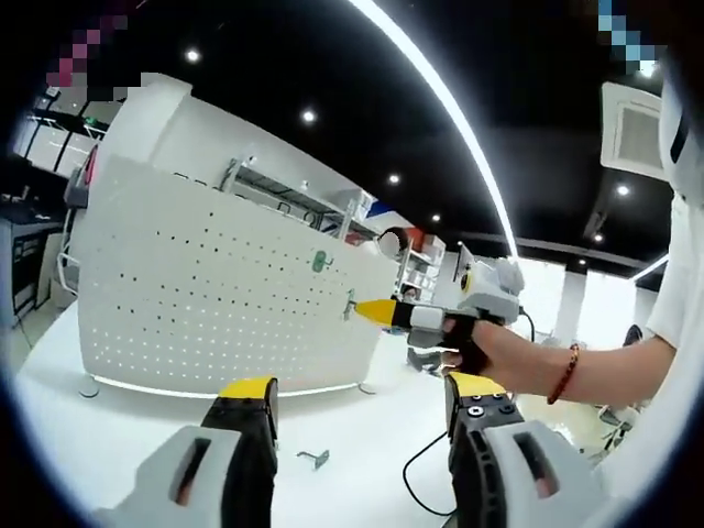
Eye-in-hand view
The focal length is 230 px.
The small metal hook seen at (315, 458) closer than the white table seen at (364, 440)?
yes
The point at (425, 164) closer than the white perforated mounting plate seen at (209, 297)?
no
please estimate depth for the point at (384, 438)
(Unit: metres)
0.382 m
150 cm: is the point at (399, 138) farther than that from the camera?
yes
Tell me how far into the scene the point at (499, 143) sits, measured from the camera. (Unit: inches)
79.5 in
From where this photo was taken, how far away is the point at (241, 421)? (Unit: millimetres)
65 mm
